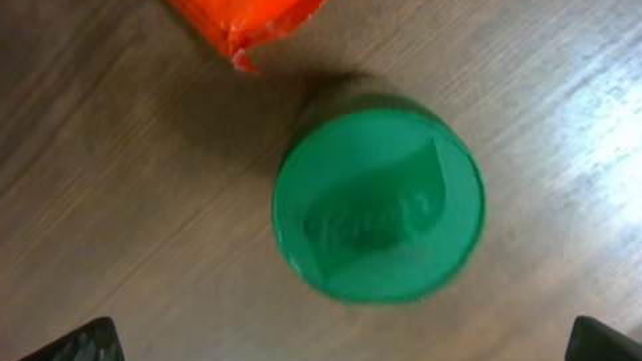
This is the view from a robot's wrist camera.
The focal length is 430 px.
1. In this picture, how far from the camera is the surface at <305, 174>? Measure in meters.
0.127m
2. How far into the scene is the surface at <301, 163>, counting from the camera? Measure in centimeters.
12.6cm
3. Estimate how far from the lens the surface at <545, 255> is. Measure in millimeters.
225mm
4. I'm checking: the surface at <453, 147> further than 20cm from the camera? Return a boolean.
false
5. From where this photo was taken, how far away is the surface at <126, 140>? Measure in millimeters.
212mm
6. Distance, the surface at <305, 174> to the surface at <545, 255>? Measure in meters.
0.166m
